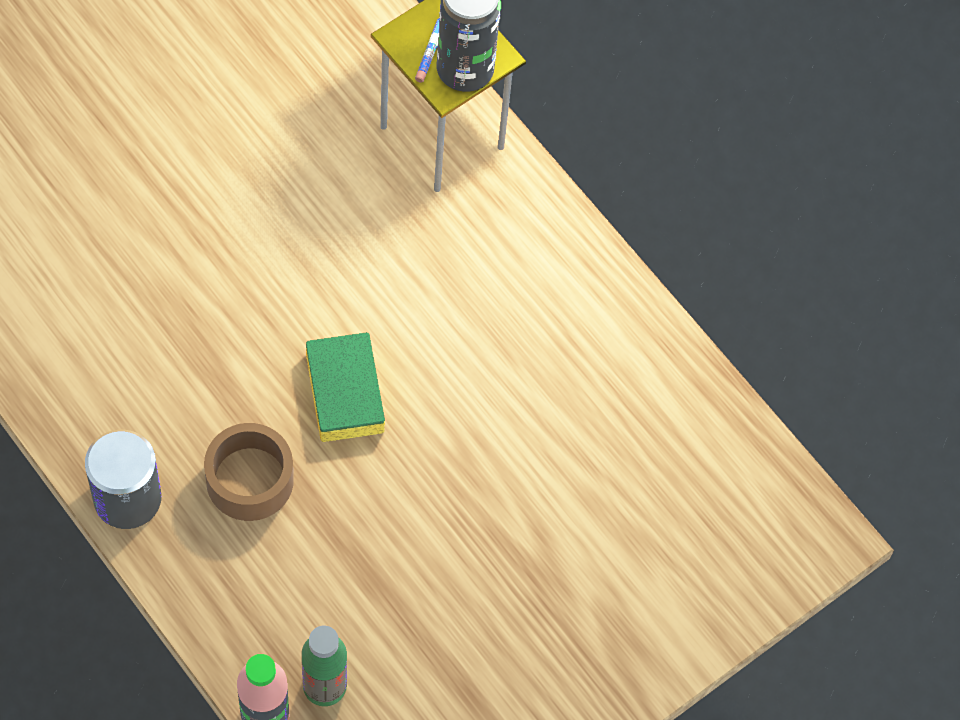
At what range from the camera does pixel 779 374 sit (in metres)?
3.843

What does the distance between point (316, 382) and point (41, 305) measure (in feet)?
1.088

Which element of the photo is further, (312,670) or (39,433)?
(39,433)

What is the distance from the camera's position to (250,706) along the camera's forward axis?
2.628 meters

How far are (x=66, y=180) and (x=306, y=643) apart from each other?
67.4cm

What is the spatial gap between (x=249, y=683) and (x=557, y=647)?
1.185 ft

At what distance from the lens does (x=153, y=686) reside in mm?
3595

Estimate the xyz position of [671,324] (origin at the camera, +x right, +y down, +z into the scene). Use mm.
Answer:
(218, -40, 2949)

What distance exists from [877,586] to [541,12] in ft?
3.489

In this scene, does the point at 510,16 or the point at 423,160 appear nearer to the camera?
the point at 423,160

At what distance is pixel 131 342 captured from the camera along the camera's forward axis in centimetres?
290.7

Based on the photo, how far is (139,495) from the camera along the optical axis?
2736mm

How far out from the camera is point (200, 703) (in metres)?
3.588

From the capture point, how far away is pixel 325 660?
262.7cm

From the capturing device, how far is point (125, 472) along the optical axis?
2.723 meters

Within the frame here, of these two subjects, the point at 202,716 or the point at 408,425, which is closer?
the point at 408,425

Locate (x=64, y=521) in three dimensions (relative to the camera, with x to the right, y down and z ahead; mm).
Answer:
(-592, 230, 3692)
